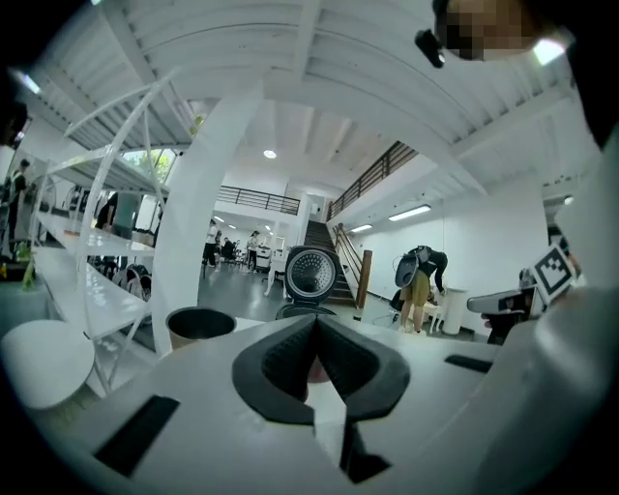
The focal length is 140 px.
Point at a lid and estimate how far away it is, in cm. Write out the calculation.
Pixel: (310, 277)
Endpoints: (286, 272), (336, 277)
Apparent size = sqrt((336 - 286)**2 + (277 - 272)**2) = 50 px
Physical size ~ 24.5 cm
Depth = focal length * physical size / apparent size = 140 * 24.5 / 50 = 68.6 cm
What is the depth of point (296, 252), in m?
0.655
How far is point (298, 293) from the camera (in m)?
0.667
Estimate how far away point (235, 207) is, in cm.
562.3
